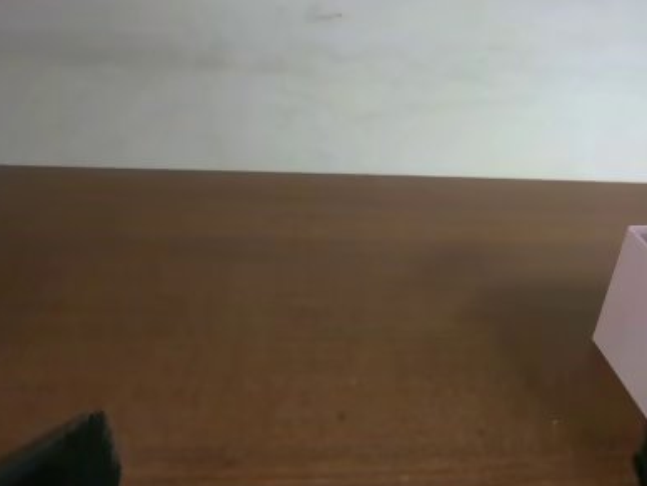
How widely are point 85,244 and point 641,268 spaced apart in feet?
1.43

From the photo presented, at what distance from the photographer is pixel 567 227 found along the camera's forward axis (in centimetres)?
50.5

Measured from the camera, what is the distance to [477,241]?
488 millimetres

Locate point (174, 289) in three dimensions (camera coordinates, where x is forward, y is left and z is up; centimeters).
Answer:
(42.9, 11.2, -3.6)

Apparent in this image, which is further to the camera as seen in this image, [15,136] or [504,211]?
[15,136]

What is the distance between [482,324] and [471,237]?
12.8 cm

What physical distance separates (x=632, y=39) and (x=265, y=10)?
37.8 centimetres

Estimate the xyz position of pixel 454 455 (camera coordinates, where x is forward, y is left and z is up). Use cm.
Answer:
(28.9, -7.2, -11.6)

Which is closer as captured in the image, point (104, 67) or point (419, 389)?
point (419, 389)

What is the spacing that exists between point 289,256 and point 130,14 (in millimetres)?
312

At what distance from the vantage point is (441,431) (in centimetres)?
30.3

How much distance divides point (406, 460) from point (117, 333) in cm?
21.6

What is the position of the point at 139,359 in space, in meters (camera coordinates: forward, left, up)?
(0.363, 0.117, -0.075)

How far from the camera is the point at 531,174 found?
60.9 centimetres

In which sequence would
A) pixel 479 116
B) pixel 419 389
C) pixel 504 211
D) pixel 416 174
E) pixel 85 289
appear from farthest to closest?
pixel 416 174, pixel 479 116, pixel 504 211, pixel 85 289, pixel 419 389

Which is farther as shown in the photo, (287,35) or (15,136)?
(15,136)

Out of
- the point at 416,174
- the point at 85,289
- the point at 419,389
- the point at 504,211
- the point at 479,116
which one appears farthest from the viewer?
the point at 416,174

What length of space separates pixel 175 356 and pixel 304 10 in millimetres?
368

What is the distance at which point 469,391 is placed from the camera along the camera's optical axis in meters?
0.33

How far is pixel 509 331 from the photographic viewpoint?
1.233ft

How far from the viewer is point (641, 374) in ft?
1.01

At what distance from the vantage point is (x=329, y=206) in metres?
0.55

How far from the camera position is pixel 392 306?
0.41 metres
